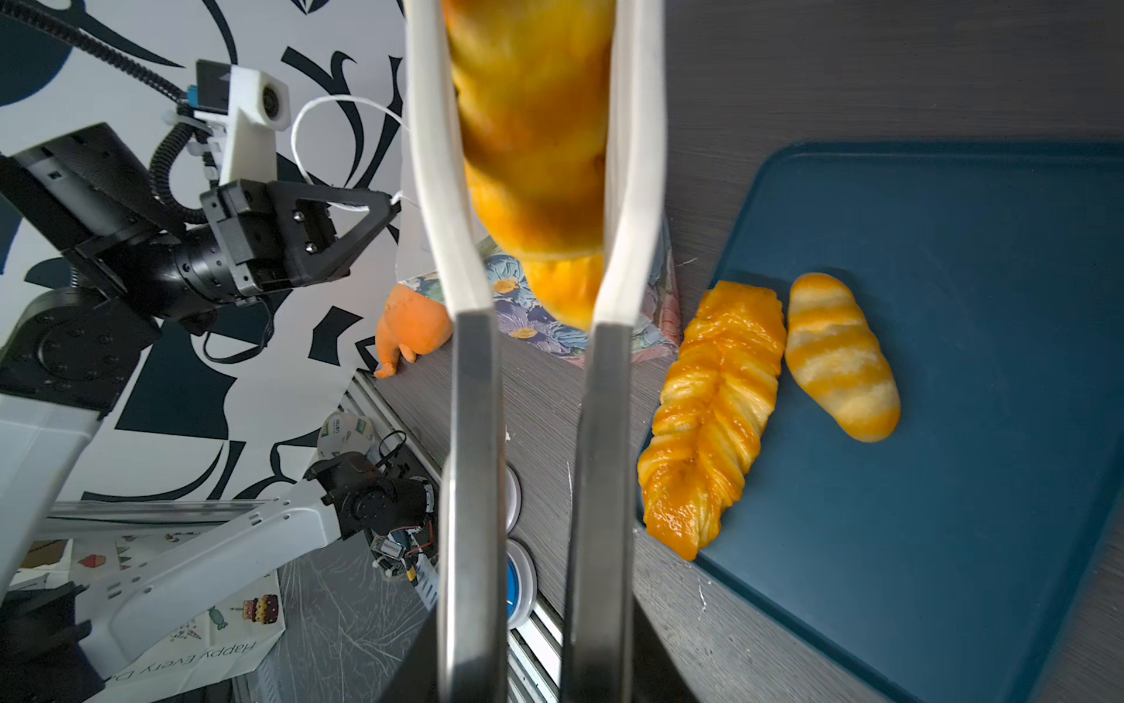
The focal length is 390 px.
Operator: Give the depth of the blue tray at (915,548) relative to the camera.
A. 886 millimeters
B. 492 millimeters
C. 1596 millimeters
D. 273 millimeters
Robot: D.
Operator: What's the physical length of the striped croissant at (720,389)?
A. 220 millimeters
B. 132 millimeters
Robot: A.
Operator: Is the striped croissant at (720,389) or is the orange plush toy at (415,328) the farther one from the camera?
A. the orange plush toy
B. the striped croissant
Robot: A.
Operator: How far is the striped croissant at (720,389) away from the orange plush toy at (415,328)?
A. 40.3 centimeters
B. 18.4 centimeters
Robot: A.
